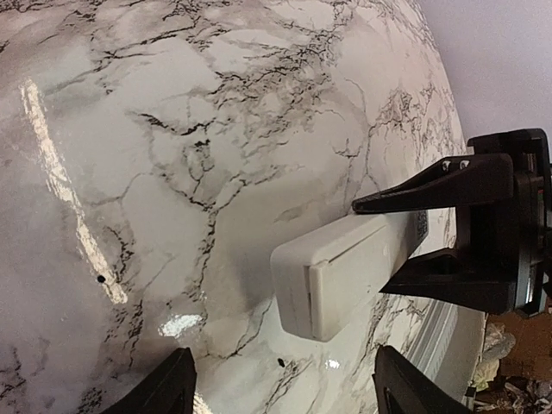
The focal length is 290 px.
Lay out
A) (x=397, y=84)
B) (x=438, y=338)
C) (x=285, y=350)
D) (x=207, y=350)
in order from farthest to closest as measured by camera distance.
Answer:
(x=438, y=338) > (x=397, y=84) > (x=285, y=350) > (x=207, y=350)

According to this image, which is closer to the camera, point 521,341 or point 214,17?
point 214,17

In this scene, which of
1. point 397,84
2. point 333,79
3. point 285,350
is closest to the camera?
point 285,350

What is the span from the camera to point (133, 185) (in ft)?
0.289

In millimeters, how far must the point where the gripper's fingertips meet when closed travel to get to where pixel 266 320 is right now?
33

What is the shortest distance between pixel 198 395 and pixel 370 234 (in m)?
0.096

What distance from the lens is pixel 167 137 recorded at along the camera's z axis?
0.320 feet

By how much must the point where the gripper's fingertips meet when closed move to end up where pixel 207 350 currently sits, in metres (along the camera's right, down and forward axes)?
(-0.030, 0.000, 0.009)

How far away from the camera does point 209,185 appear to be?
0.358 ft

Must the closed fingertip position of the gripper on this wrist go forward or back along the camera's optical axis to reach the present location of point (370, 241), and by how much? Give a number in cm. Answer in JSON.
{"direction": "forward", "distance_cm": 2.2}

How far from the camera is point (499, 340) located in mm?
1410

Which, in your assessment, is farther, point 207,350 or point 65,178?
point 207,350

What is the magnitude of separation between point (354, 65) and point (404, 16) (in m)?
0.241

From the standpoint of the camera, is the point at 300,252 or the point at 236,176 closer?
the point at 300,252

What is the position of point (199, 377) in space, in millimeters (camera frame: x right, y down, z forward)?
(-32, 64, 99)

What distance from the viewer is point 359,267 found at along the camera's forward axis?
0.107 metres

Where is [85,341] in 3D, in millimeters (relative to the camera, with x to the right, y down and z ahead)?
(-62, 41, 72)

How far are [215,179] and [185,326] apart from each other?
0.057 m

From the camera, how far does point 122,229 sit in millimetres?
85

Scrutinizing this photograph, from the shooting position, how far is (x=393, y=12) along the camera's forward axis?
0.958 feet

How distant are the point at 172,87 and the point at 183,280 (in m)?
0.072

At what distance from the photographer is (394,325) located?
21.6 cm

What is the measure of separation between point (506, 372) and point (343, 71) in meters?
2.963

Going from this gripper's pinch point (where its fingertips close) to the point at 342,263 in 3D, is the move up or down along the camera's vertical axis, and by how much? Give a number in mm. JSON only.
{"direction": "up", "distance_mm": 36}

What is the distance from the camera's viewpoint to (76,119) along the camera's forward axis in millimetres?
74

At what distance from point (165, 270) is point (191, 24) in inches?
4.01

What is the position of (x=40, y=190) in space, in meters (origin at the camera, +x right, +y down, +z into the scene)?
(-0.072, -0.007, 0.066)
